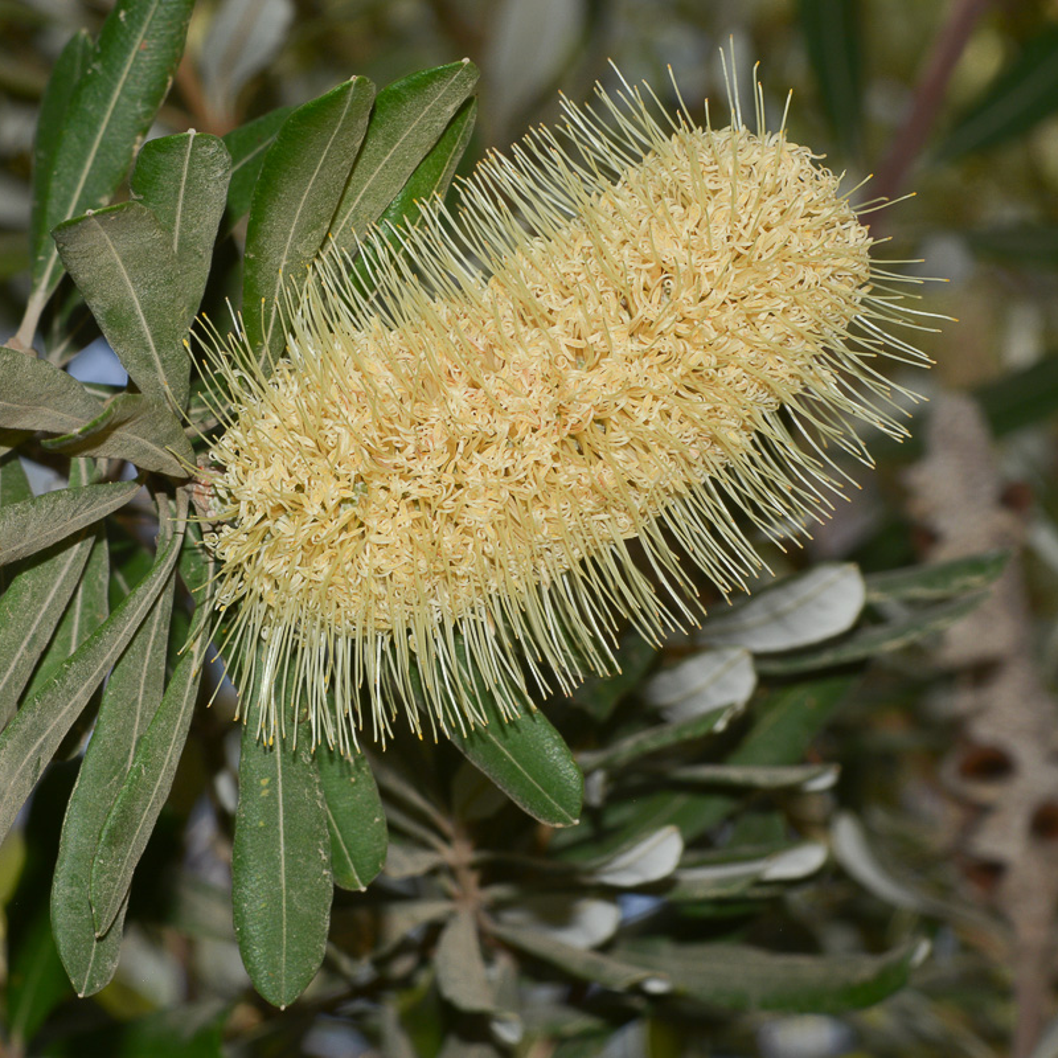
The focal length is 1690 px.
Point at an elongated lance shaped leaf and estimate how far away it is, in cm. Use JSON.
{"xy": [97, 800], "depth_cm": 25.2}
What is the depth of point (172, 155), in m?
0.248
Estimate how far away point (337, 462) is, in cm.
25.9
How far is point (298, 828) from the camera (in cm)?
26.4
